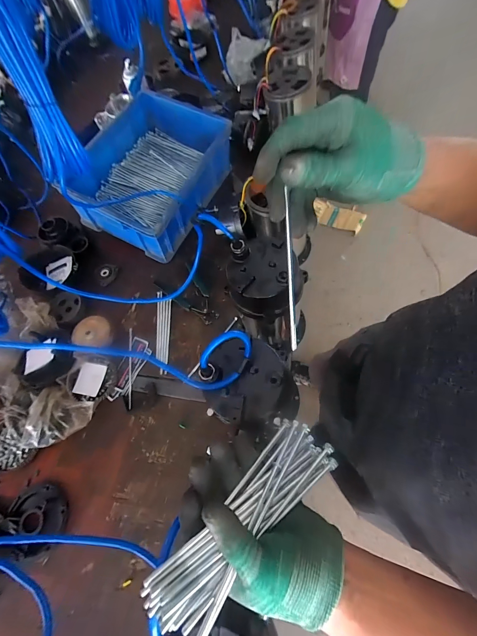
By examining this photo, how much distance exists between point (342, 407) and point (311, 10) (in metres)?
1.086

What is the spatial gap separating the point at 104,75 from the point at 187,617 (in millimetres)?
1676

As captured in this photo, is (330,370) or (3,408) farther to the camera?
(3,408)

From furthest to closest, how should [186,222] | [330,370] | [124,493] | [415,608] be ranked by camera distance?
[186,222]
[124,493]
[330,370]
[415,608]

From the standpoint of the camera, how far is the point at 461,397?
0.683 ft

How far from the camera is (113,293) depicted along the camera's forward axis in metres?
0.740

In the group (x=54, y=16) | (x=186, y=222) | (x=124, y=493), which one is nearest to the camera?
(x=124, y=493)

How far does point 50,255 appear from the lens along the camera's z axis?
0.758 metres

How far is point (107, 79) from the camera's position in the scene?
120.4cm

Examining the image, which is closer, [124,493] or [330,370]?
[330,370]

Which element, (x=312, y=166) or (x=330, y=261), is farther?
(x=330, y=261)

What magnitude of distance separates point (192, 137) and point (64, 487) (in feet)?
3.057

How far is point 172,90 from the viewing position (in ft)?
3.251

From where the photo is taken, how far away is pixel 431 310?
0.281 m

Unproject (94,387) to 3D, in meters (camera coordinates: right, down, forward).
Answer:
(-0.320, 0.153, 0.626)

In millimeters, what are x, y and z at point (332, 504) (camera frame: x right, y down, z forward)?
(156, 308, 467)

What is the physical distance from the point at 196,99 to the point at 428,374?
1047 millimetres

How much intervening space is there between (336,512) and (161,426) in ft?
1.178

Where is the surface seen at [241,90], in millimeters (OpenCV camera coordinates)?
(8, -683, 846)

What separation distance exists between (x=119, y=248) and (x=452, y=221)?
758 millimetres

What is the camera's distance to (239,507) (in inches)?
10.27

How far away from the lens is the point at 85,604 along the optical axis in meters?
0.478

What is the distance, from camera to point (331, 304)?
1.466m
